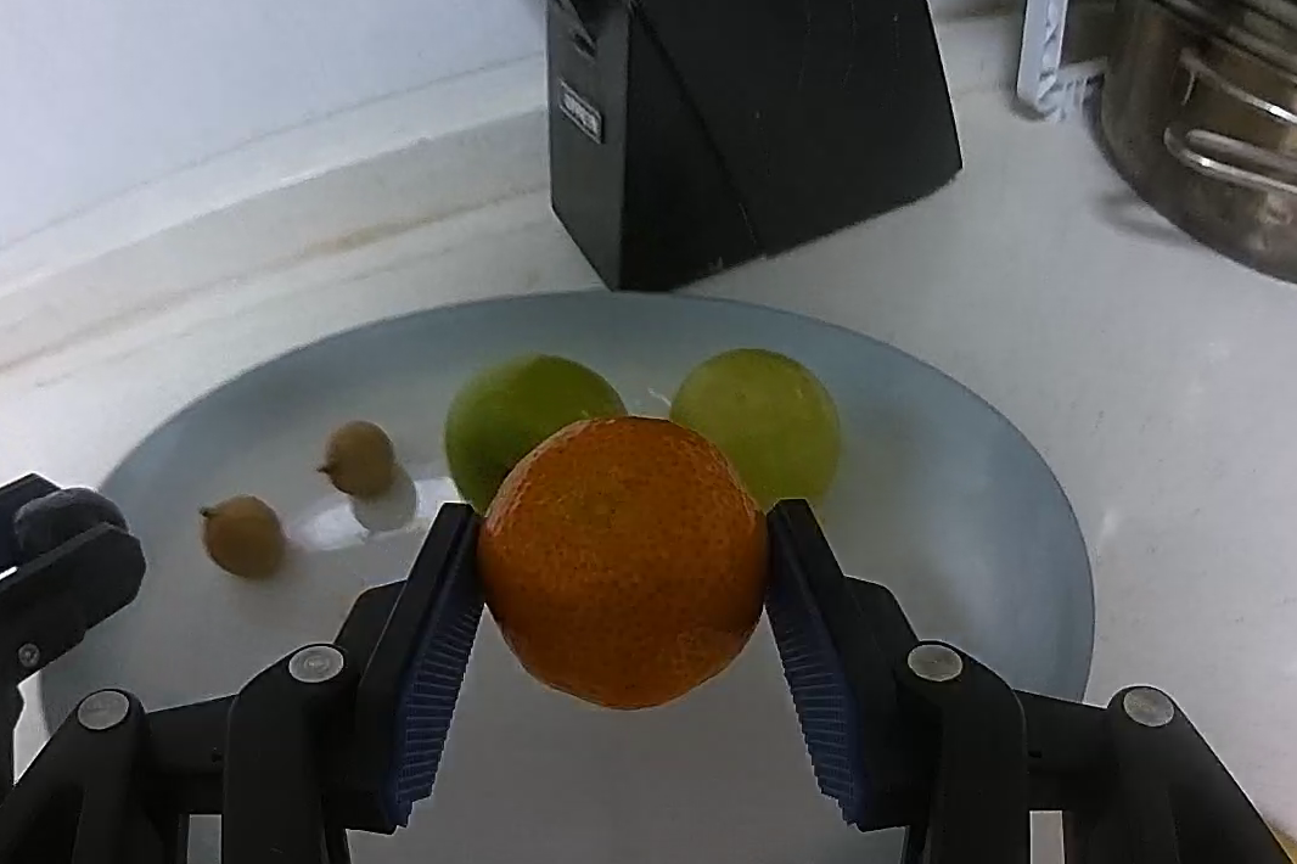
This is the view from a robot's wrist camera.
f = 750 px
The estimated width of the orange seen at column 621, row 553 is 41 millimeters.
